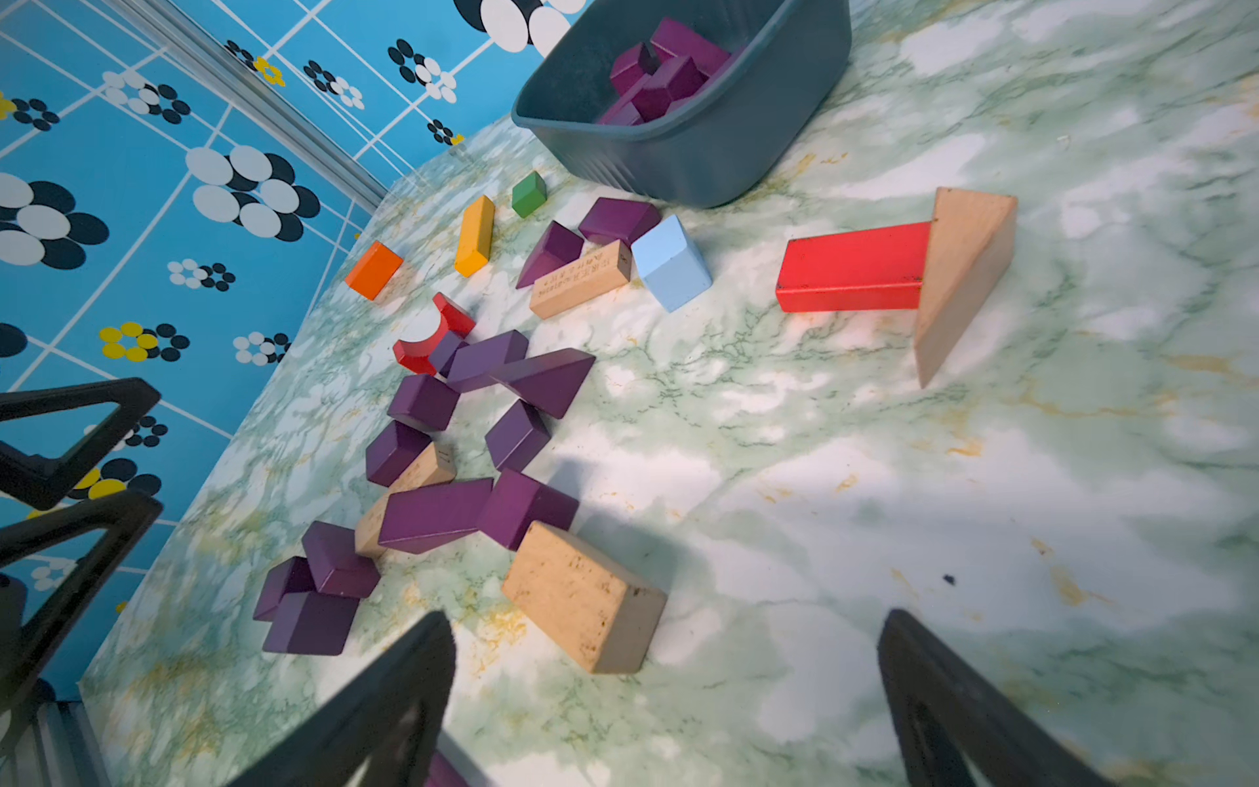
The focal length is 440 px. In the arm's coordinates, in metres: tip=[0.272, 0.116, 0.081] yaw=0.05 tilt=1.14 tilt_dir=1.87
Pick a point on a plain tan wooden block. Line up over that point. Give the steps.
Plain tan wooden block: pixel (597, 608)
Spot straight below the gripper: (760, 665)
Gap right in the image ≈ -0.047 m
Gap up in the image ≈ 0.015 m
Image right, in the arm's axes = (cos(yaw), sin(yaw)) = (cos(0.05), sin(0.05)) = (0.999, 0.050)
Image up, in the arm's axes = (-sin(yaw), cos(yaw)) = (-0.050, 0.999)
Move = gap right × image right + gap up × image up = -0.047 × (0.999, 0.050) + 0.015 × (-0.050, 0.999) = (-0.048, 0.013) m
Target = tip + move = (0.272, 0.116) + (-0.048, 0.013) = (0.224, 0.129) m
Length of the move = √((-0.048)² + 0.013²) = 0.050 m
Lined up before the move (within 0.02 m)? 0.050 ≥ 0.02, so no
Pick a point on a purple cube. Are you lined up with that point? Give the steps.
Purple cube: pixel (522, 504)
Spot straight below the gripper: (760, 665)
Gap right in the image ≈ -0.092 m
Gap up in the image ≈ 0.059 m
Image right, in the arm's axes = (cos(yaw), sin(yaw)) = (cos(0.05), sin(0.05)) = (0.999, 0.050)
Image up, in the arm's axes = (-sin(yaw), cos(yaw)) = (-0.050, 0.999)
Move = gap right × image right + gap up × image up = -0.092 × (0.999, 0.050) + 0.059 × (-0.050, 0.999) = (-0.095, 0.054) m
Target = tip + move = (0.272, 0.116) + (-0.095, 0.054) = (0.177, 0.170) m
Length of the move = √((-0.095)² + 0.054²) = 0.109 m
Lined up (within 0.02 m)? 0.109 ≥ 0.02, so no
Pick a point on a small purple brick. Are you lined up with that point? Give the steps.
Small purple brick: pixel (312, 621)
Spot straight below the gripper: (760, 665)
Gap right in the image ≈ -0.251 m
Gap up in the image ≈ 0.026 m
Image right, in the arm's axes = (cos(yaw), sin(yaw)) = (cos(0.05), sin(0.05)) = (0.999, 0.050)
Image up, in the arm's axes = (-sin(yaw), cos(yaw)) = (-0.050, 0.999)
Move = gap right × image right + gap up × image up = -0.251 × (0.999, 0.050) + 0.026 × (-0.050, 0.999) = (-0.252, 0.013) m
Target = tip + move = (0.272, 0.116) + (-0.252, 0.013) = (0.020, 0.129) m
Length of the move = √((-0.252)² + 0.013²) = 0.252 m
Lined up (within 0.02 m)? 0.252 ≥ 0.02, so no
